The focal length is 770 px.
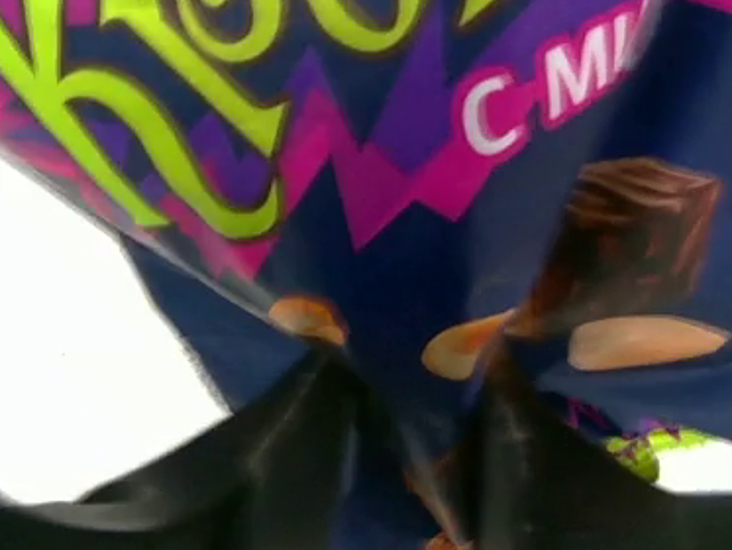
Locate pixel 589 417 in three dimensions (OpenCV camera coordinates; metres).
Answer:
(0.037, 0.023, 0.123)

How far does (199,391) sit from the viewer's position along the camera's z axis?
0.193 m

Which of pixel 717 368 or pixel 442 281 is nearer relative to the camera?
pixel 442 281

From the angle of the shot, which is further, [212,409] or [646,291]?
[212,409]

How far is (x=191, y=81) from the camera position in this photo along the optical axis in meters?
0.085

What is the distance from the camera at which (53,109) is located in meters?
0.089

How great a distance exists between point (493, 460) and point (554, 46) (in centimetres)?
5.2

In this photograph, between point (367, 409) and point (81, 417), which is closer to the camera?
point (367, 409)

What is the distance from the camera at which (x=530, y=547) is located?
0.062 m

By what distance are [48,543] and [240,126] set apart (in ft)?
0.176

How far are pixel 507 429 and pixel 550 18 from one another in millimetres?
49

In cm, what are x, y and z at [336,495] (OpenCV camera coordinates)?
(-0.5, 3.7, 12.9)

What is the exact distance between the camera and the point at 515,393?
0.108 m

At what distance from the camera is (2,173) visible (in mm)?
169

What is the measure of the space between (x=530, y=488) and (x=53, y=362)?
0.145 meters

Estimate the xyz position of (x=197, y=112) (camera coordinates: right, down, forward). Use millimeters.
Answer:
(-19, -18, 87)

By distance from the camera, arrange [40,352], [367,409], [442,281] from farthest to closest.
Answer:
[40,352]
[367,409]
[442,281]

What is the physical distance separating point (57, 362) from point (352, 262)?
0.121 m

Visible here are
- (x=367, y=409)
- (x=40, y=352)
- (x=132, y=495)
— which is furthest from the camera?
(x=40, y=352)

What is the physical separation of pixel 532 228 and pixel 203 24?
4.4cm

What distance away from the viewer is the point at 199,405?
0.640 ft

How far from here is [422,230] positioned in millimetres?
90

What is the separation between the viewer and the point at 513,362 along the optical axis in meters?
0.116
